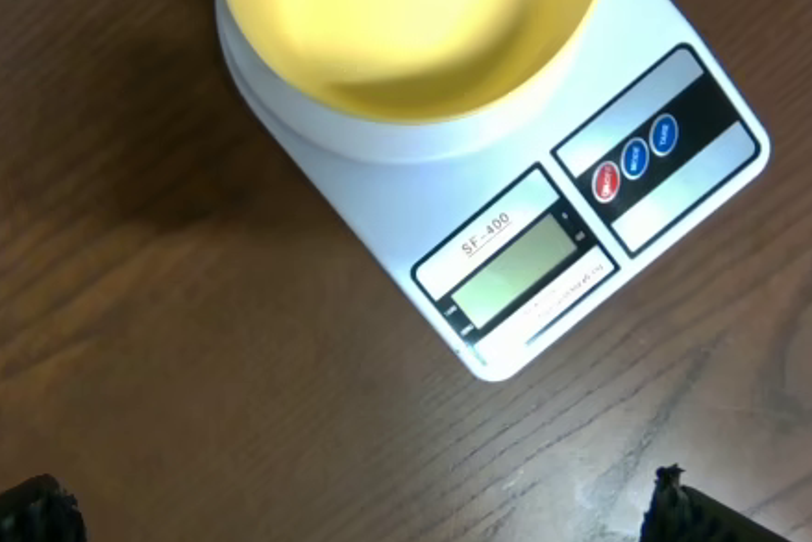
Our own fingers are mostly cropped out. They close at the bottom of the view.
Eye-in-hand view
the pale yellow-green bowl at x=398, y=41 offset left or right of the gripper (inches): right: 0.5
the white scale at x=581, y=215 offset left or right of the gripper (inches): right: 3.5
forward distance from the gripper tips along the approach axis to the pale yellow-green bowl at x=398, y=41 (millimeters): 171
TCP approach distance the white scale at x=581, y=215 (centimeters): 16.3
